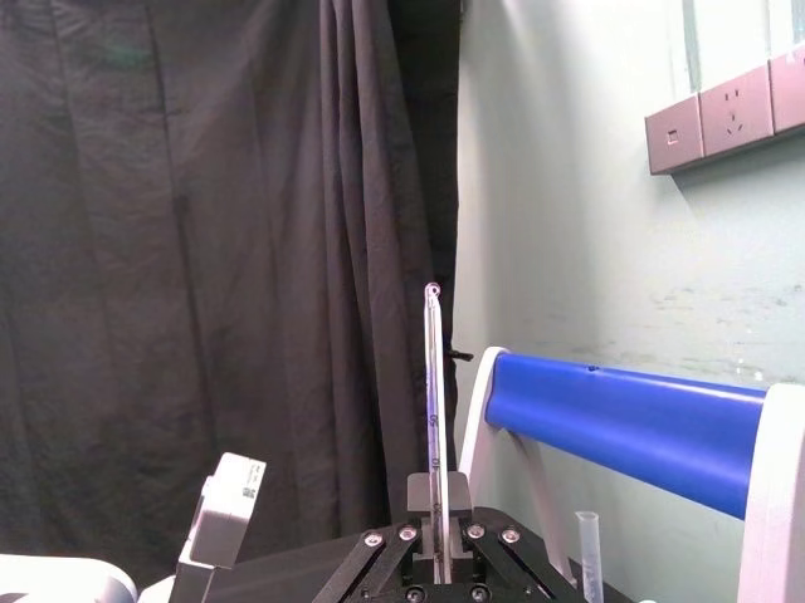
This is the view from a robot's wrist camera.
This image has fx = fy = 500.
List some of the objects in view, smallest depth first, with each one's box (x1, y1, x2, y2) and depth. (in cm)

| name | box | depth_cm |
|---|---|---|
| blue and white rack | [459, 348, 805, 603] | 26.8 |
| clear plastic tube | [576, 511, 604, 603] | 43.4 |
| pink wall socket | [699, 64, 774, 156] | 59.4 |
| pink wall socket | [645, 95, 703, 175] | 67.7 |
| black curtain | [0, 0, 459, 584] | 108.6 |

